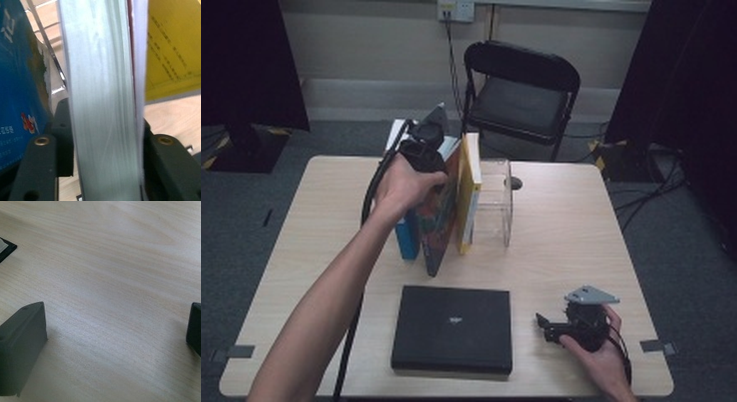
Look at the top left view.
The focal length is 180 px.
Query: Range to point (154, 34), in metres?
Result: Somewhere near 0.13 m.
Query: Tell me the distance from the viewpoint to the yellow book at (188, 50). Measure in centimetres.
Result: That's 11 cm.
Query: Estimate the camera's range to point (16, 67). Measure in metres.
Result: Roughly 0.16 m.
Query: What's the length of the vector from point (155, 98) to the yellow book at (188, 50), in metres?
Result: Estimated: 0.06 m.
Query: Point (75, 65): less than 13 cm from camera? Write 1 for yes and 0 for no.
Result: 1
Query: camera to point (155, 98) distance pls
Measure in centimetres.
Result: I'd say 17 cm.
